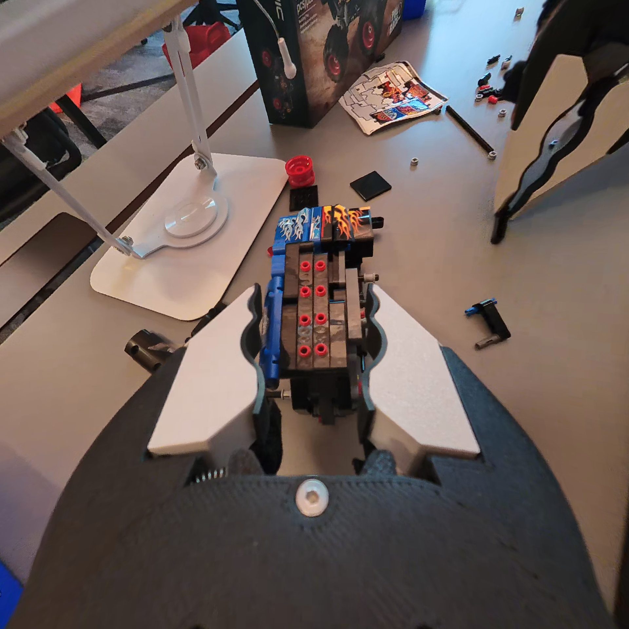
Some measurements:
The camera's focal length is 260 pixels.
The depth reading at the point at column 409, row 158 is 296 mm.
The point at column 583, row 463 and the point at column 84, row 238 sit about 514 mm from each other.
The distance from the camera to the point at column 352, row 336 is 146 mm.
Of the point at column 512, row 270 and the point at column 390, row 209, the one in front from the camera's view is the point at column 512, row 270.
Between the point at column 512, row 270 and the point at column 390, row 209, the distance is 122 mm.
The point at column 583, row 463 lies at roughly 158 mm from the camera.
